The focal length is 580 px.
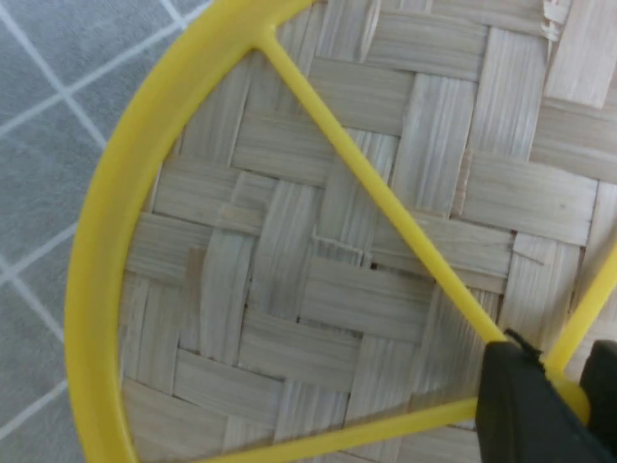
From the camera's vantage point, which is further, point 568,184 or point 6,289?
point 6,289

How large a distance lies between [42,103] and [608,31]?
18.3 cm

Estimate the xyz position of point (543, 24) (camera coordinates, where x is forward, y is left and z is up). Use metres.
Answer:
(0.136, -0.055, 0.049)

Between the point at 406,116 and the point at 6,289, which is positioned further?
the point at 6,289

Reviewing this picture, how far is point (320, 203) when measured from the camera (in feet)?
0.46

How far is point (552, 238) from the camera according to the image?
5.18 inches

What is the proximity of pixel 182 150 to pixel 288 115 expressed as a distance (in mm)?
29

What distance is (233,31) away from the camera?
0.14m

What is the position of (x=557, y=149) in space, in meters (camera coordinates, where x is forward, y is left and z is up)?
(0.134, -0.058, 0.019)

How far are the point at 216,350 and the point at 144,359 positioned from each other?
19 mm

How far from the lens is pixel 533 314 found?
0.428 ft

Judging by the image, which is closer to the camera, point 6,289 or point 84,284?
point 84,284

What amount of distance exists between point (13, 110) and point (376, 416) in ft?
0.54

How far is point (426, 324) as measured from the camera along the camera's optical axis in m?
0.13

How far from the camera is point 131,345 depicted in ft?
0.49

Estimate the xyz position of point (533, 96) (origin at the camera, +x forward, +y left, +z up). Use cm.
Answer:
(13.5, -5.3, 3.2)

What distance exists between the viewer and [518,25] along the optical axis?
137mm

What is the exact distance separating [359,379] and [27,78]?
162 mm

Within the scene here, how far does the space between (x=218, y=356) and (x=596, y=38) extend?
0.12 m

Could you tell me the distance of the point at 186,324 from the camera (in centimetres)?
14.5

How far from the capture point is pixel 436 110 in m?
0.14
